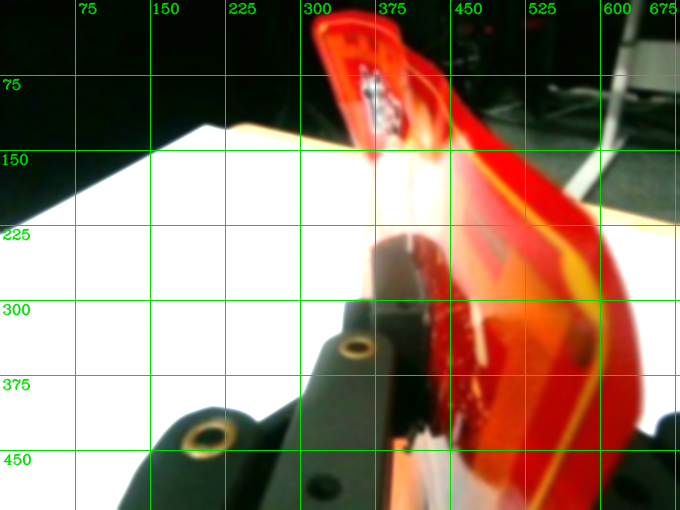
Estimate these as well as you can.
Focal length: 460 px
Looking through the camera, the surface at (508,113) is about 6.6 feet away.
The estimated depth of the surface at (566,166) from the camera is 5.3 feet.
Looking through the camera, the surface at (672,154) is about 5.1 feet away.
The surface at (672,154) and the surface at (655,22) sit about 1.5 feet from each other.
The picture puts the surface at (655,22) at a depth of 4.6 feet.
